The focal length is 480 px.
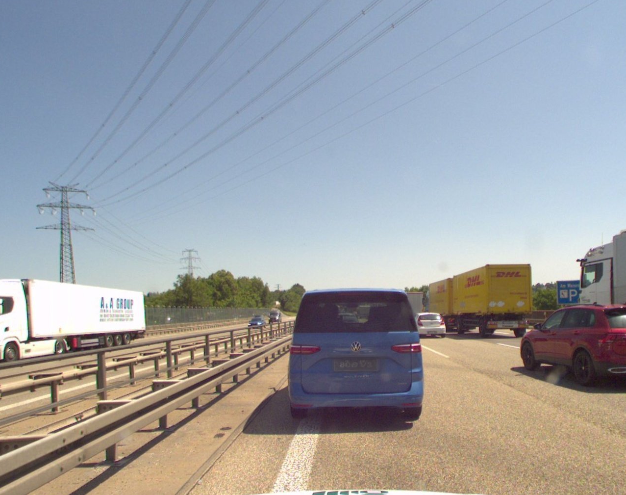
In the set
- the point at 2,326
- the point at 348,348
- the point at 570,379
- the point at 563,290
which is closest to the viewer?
the point at 348,348

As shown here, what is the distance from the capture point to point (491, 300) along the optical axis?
25.5 m

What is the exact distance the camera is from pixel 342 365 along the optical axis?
610 cm

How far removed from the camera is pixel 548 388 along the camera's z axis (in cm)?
858

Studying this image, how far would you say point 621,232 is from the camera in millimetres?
13643

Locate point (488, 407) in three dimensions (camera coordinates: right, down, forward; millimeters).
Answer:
(2734, 2450, 6965)

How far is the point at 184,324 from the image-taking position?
7135 cm

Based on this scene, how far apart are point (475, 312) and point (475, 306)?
1057 millimetres

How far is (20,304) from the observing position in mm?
23160

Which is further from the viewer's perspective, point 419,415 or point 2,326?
point 2,326

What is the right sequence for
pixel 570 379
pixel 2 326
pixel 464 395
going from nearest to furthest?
pixel 464 395 → pixel 570 379 → pixel 2 326

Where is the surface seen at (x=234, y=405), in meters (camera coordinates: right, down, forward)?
(-1.21, 2.46, 7.28)

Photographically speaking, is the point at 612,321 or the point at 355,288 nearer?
the point at 355,288

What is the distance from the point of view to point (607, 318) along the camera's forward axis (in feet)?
28.5

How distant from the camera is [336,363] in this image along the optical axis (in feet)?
19.4

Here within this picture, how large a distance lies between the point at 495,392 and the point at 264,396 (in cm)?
420

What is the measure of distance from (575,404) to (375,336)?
3644mm

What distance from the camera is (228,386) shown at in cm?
923

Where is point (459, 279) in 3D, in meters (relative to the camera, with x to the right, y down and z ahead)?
(9.92, 2.15, 31.38)

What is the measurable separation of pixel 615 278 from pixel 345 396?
10889 millimetres

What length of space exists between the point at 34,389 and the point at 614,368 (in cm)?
991

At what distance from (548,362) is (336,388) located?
22.9 feet
